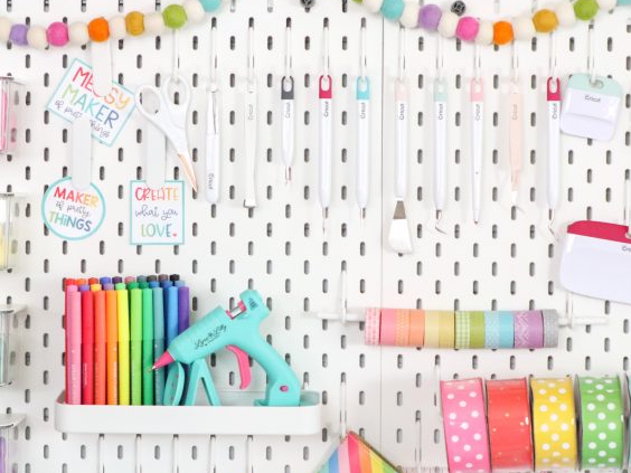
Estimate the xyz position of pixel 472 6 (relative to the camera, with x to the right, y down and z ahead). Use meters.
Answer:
(0.22, -0.33, 1.58)

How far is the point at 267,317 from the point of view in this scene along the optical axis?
5.18 ft

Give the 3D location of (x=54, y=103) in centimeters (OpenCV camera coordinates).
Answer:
(-38, -19, 160)

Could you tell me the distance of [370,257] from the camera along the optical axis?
1.59 meters

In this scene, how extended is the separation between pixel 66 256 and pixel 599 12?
84 cm

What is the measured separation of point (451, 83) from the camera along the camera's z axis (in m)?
1.59

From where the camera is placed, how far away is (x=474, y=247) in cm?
158

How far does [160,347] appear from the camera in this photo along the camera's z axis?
152 centimetres

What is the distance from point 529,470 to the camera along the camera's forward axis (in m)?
1.53

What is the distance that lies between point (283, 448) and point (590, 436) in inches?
16.9

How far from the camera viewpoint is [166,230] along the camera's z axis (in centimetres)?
159

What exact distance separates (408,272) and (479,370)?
173 millimetres

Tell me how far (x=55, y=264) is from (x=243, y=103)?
358 millimetres

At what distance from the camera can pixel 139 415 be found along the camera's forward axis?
4.93ft

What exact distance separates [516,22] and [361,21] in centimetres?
22

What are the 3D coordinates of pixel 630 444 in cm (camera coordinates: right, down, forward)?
(42, 28, 149)

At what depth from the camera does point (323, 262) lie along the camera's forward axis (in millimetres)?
1587

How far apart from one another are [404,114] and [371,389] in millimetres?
394
